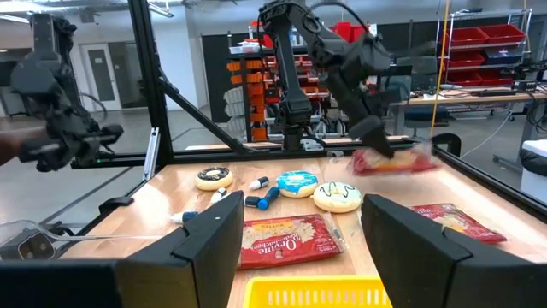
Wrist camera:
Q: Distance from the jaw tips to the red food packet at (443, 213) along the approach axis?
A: About 11 inches along the axis.
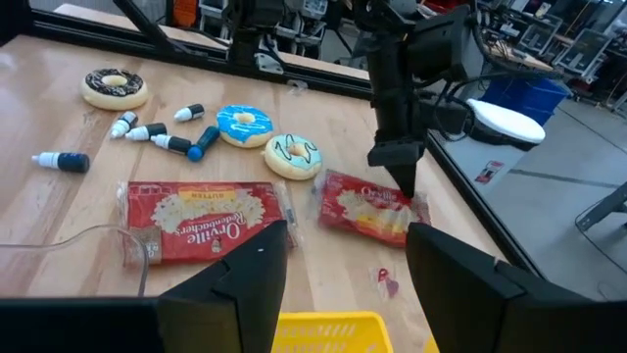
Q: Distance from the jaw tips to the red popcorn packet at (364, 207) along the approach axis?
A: About 11 inches along the axis.
